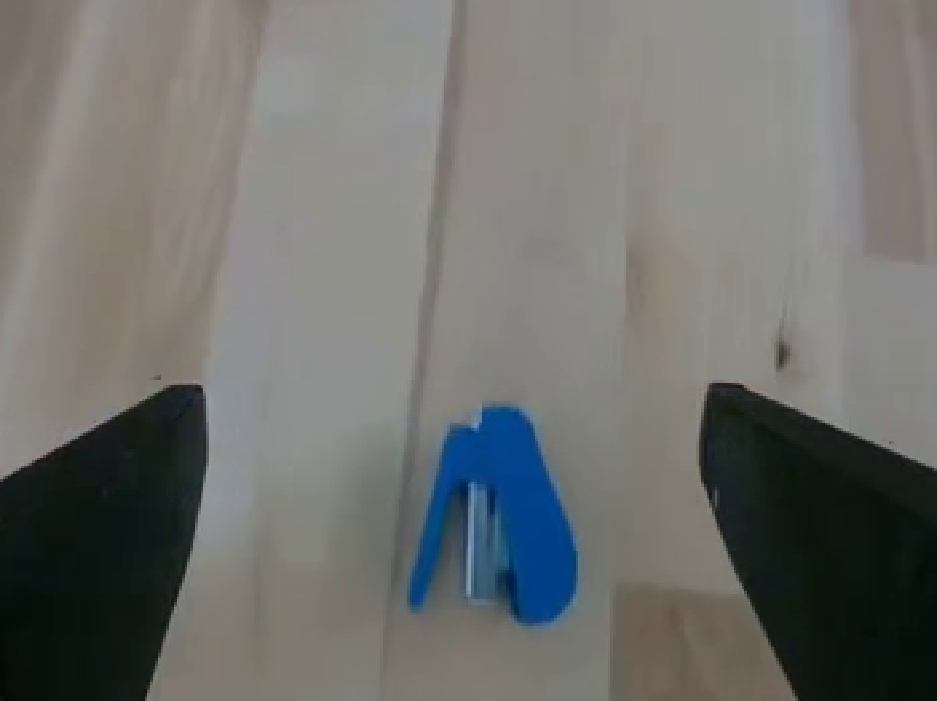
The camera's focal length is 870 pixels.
What's the straight-line gap from fingertip to the small blue stapler at (496,552)?
2.3 inches
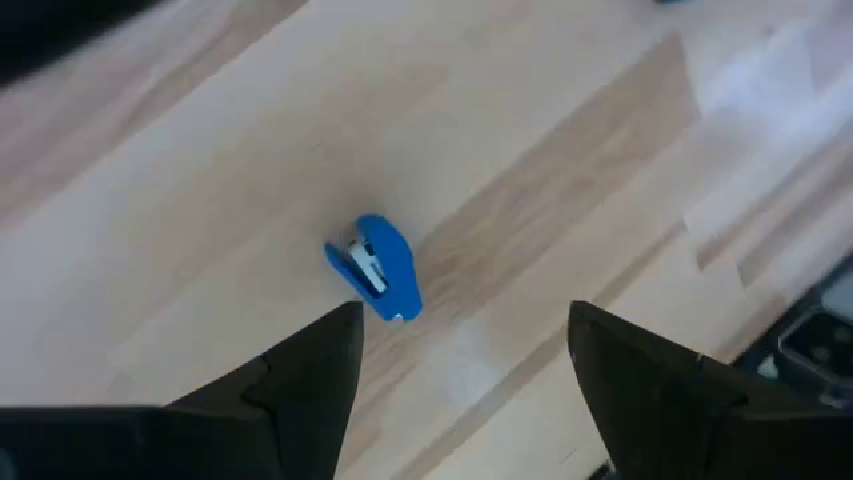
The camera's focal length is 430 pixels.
What's the straight-line gap from fingertip to the small blue plastic staple remover at (376,268)?
1.9 inches
